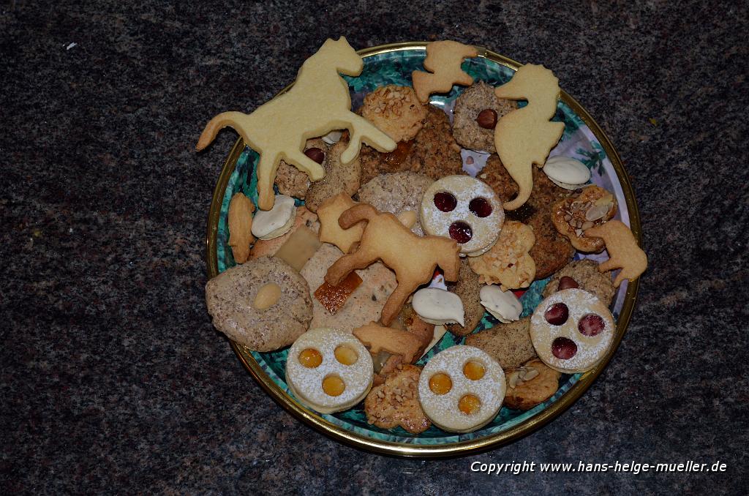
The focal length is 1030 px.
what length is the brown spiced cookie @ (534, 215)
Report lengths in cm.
The longest visible dimension of the brown spiced cookie @ (534, 215) is 8.0 cm.
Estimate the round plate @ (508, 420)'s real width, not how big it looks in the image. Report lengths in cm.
The round plate @ (508, 420) has a width of 26.0 cm.
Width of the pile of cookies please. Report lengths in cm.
The estimated width of the pile of cookies is 26.3 cm.
